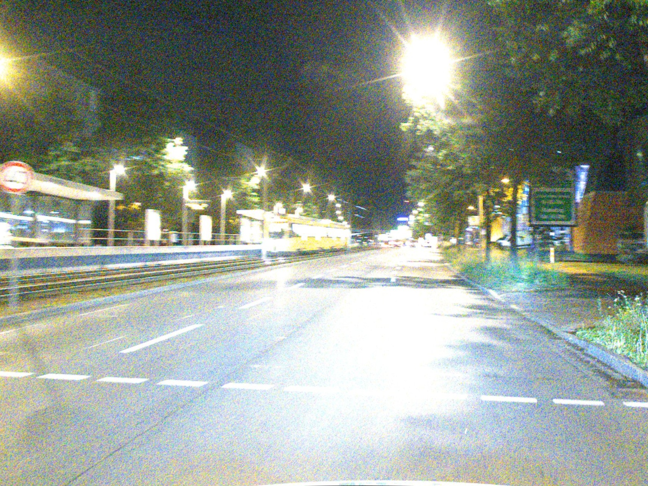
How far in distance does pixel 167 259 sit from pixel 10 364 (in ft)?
110

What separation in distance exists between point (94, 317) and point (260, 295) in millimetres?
6511

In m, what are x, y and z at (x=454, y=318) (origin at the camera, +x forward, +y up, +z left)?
(13.89, -1.54, -2.79)

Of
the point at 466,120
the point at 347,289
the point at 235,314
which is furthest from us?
the point at 466,120

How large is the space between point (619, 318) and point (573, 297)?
7053mm

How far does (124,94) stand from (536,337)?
5955 centimetres

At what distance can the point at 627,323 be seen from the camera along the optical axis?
10.3m

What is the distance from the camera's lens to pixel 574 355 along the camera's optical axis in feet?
30.4

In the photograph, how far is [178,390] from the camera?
684cm

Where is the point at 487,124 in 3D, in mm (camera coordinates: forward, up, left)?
(27225, 4734, -6868)

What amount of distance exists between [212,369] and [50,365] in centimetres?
196

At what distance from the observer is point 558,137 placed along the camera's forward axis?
75.1 ft

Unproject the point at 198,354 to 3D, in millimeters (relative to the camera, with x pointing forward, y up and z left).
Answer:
(9055, -1457, 1709)

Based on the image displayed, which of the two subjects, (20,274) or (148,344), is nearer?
(148,344)

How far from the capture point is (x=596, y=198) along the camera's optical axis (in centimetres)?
5398

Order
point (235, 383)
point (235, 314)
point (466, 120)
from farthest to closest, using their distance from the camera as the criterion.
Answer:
point (466, 120) → point (235, 314) → point (235, 383)

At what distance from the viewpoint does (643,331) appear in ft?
30.7

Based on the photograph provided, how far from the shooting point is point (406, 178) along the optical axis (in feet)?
185

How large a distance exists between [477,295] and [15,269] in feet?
59.9

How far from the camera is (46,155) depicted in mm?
51868

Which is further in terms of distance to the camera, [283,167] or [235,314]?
[283,167]

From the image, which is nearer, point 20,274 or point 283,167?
point 20,274

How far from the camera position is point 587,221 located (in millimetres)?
54171
